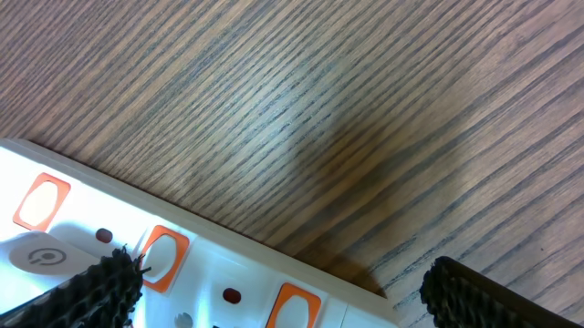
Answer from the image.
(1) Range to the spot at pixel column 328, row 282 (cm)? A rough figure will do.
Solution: Approx. 11 centimetres
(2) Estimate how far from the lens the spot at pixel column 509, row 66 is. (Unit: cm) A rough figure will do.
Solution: Approx. 11 centimetres
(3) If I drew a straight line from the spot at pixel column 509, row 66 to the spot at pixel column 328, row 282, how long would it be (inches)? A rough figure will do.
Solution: Approx. 4 inches
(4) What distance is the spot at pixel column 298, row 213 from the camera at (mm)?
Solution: Approx. 124 millimetres
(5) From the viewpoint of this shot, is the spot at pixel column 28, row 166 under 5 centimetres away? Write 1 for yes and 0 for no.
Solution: 0
